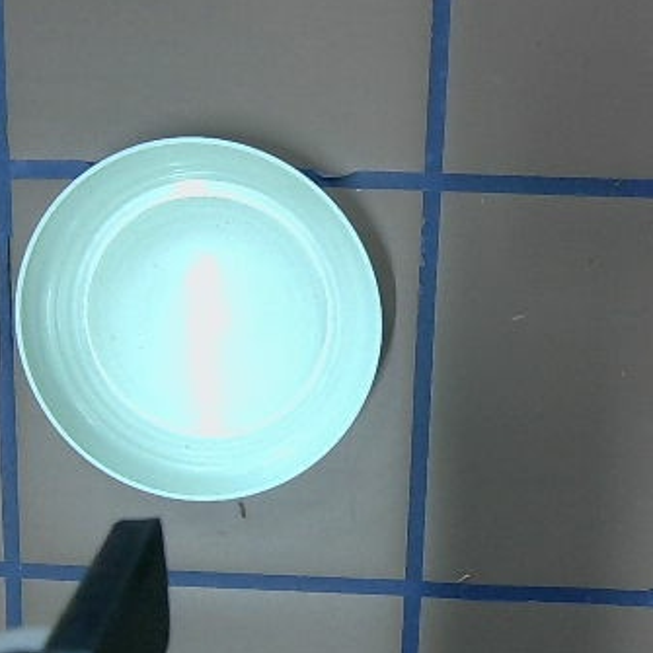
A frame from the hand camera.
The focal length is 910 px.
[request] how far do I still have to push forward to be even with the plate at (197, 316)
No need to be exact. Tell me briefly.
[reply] 348 mm forward.
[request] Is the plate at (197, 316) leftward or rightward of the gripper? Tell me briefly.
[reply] Left, judging by the image.
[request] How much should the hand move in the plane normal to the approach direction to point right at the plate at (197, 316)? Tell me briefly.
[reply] It's 117 mm left and 35 mm down.
